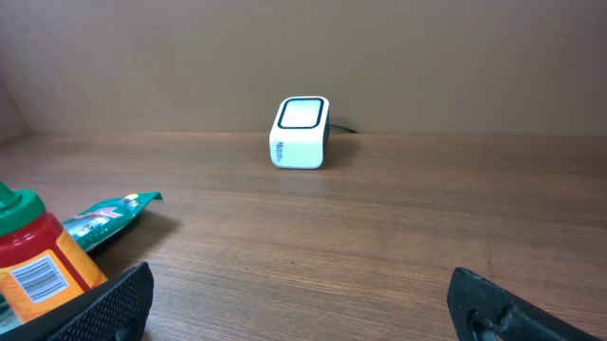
**Question:** A horizontal line sweeps down the photo from the top edge. Which of the barcode or the green packet located at (104,219) does it touch first?
**Answer:** the green packet

**Question:** Which way should the camera pan to push the jar lid further from the centre of the view, right or left?
**Answer:** right

**Question:** Compared with the spot now at the image centre, does the jar lid slip out of the picture later or earlier when the camera turns right?
**Answer:** earlier

**Question:** Moving straight from the camera at a steady speed, which of the green packet located at (104,219) or the jar lid would be reached later?
**Answer:** the green packet

**Question:** Which side of the frame should the arm head for if it wants to touch the barcode: left or right?
**Answer:** left

